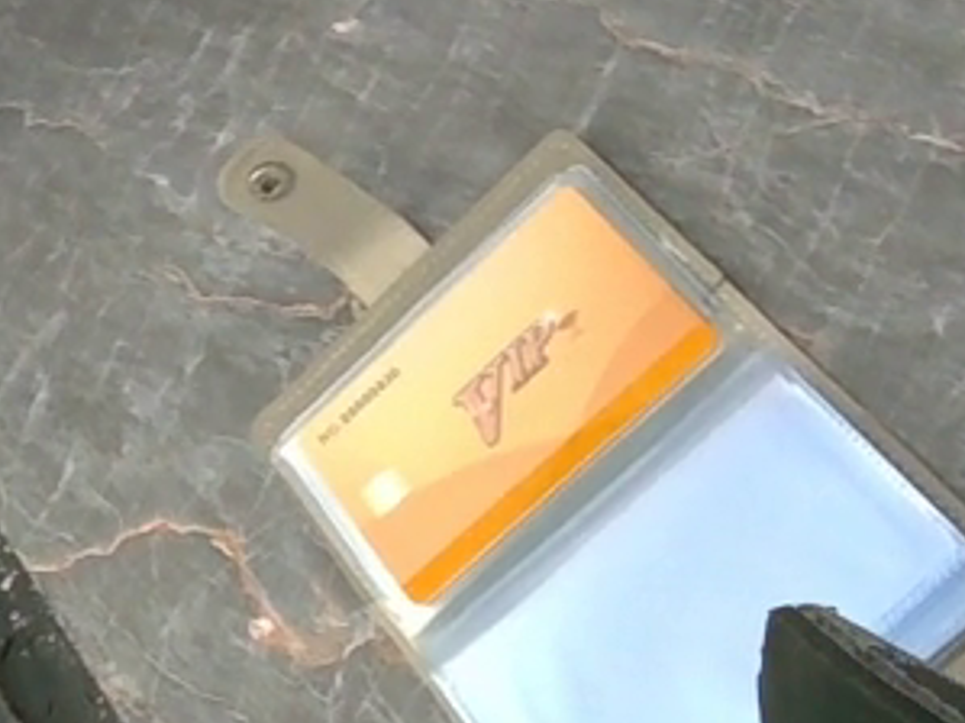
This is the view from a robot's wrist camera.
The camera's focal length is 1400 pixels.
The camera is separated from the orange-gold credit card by 30.0 centimetres.
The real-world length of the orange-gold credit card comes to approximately 8.5 centimetres.
